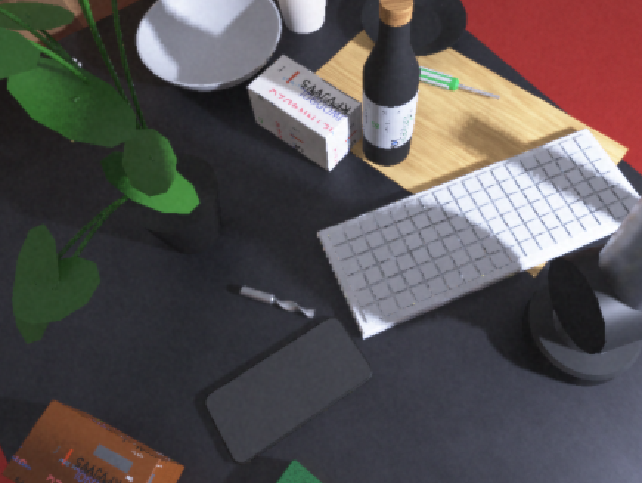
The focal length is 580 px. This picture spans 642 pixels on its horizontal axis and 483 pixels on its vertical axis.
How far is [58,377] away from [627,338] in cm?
54.3

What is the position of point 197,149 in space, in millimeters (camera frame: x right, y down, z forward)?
(-155, -116, 731)

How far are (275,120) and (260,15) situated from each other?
190 millimetres

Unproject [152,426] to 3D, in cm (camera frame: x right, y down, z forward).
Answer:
(-16.5, 18.1, 59.3)

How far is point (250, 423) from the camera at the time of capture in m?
0.580

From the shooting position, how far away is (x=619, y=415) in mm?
568

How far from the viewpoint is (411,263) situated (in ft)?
2.063

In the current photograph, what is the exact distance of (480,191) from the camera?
0.662m

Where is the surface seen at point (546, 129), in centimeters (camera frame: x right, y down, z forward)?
(28.4, -14.1, 71.3)

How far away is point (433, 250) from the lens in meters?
0.634

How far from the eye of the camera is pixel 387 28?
522 mm

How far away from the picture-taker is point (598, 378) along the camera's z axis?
0.553 m

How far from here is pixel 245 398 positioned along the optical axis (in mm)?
590

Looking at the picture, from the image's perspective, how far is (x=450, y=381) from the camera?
592 mm
